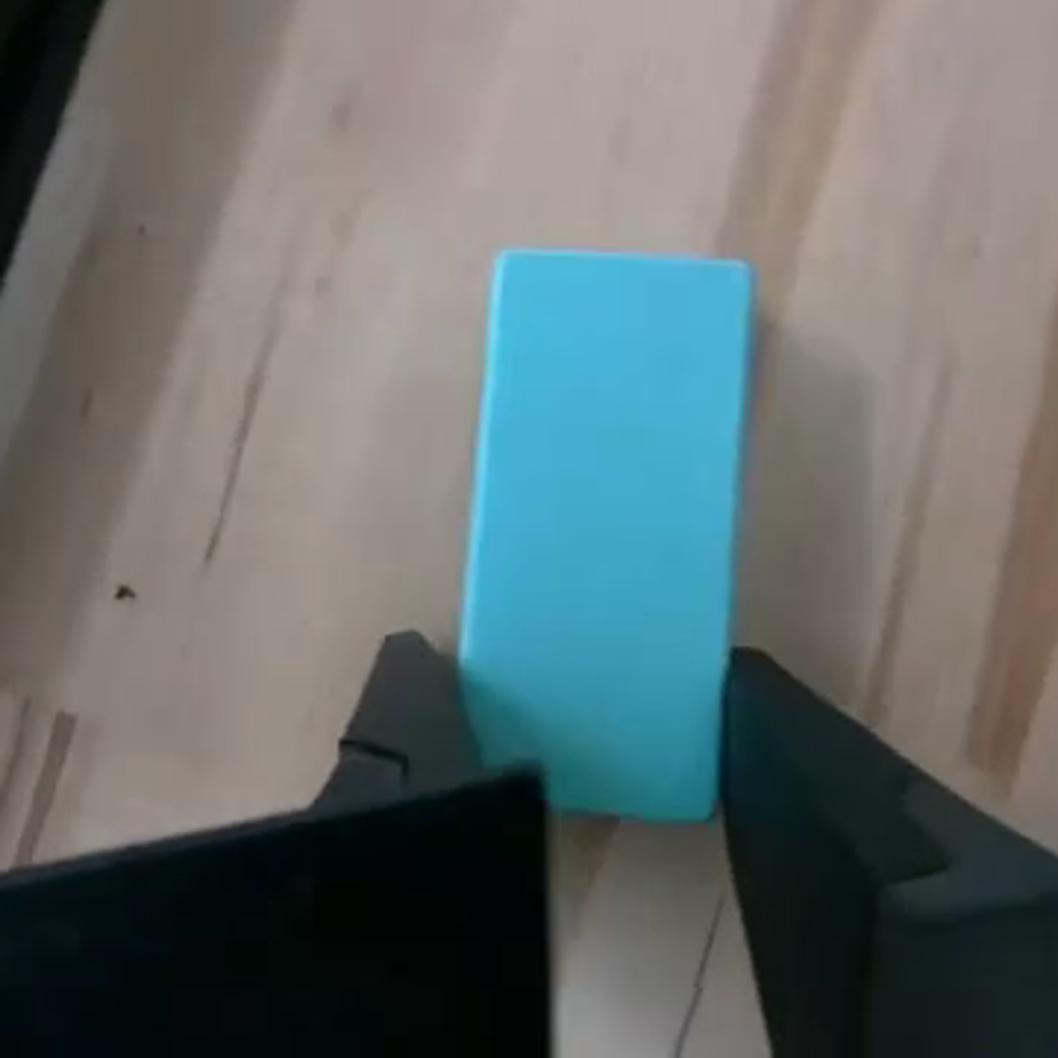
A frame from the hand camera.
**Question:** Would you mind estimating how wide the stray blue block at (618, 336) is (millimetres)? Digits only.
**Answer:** 25

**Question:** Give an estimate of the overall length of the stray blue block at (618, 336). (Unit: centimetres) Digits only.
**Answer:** 5.4

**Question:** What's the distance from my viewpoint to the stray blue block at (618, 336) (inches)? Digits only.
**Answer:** 3.7

